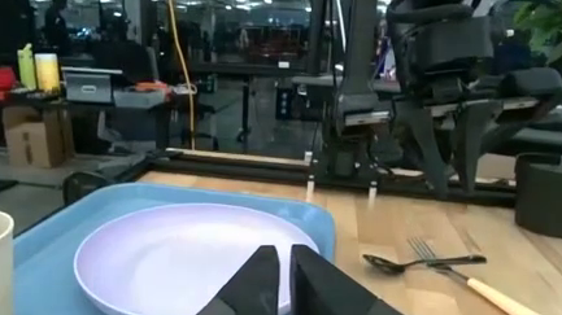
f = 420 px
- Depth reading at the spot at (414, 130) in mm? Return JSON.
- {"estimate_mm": 386}
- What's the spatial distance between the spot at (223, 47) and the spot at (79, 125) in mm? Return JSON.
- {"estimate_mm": 1431}
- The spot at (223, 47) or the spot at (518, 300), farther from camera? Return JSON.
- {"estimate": "spot at (223, 47)"}
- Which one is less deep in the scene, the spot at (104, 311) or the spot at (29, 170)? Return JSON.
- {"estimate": "spot at (104, 311)"}
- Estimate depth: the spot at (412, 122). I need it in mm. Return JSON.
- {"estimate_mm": 387}
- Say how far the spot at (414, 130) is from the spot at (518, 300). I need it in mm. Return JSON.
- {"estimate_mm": 234}
